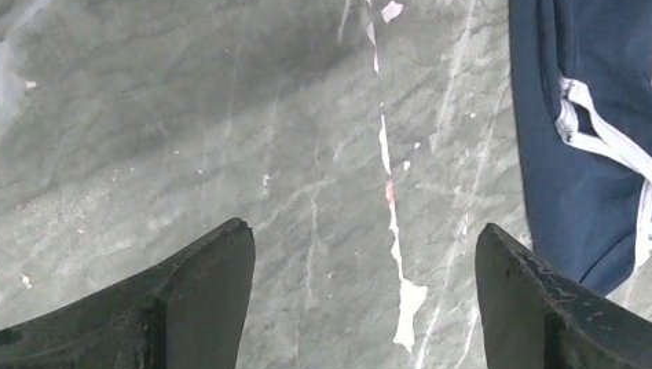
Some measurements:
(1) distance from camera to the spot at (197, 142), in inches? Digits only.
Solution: 7.5
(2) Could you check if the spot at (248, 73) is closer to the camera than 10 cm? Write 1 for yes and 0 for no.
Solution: 0
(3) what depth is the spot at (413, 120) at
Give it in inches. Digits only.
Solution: 8.9
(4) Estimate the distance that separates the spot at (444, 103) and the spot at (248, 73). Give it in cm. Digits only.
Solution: 8.3
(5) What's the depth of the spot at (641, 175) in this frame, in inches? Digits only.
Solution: 11.0
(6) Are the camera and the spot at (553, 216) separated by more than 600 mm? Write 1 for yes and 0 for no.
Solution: 0
